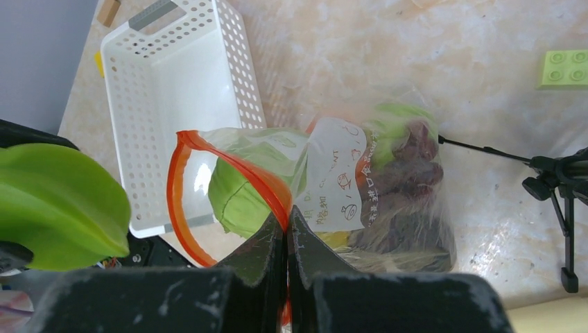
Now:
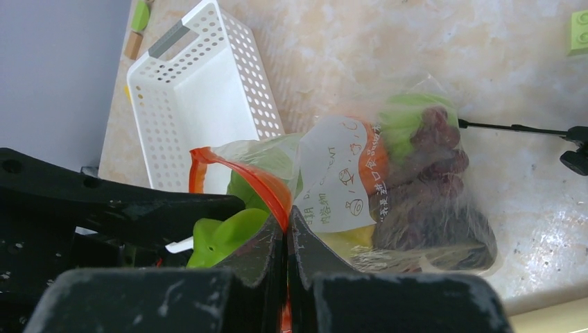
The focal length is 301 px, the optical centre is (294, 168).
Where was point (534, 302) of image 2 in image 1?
hidden
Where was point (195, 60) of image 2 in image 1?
[178, 38]
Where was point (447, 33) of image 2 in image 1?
[435, 51]
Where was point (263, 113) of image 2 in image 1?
[248, 105]
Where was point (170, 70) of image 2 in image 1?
[150, 45]
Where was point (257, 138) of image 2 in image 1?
[242, 128]
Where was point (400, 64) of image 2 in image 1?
[388, 74]
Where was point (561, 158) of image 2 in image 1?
[524, 183]
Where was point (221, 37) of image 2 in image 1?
[209, 19]
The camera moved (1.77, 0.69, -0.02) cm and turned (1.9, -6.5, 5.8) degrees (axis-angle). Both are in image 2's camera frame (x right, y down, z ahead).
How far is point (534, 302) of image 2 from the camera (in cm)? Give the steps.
Match in image 1: hidden, so can't triangulate
Depth: about 28.4 cm
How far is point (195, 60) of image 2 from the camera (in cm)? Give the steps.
Match in image 1: (178, 38)
Lens distortion: small
With the camera's turn undone = (178, 38) rotated by (-1.9, 6.5, -5.8) degrees = (206, 64)
Parallax in x = 206 - 195 = 11 px
Pixels from centre = 206 - 294 = -88 px
Depth = (focal length * move right - pixels from centre * move ahead) / parallax = (301 * 1.77 - (-88) * (-0.02)) / 11 = (532.77 - 1.76) / 11 = 531.01 / 11 = 48.3 cm
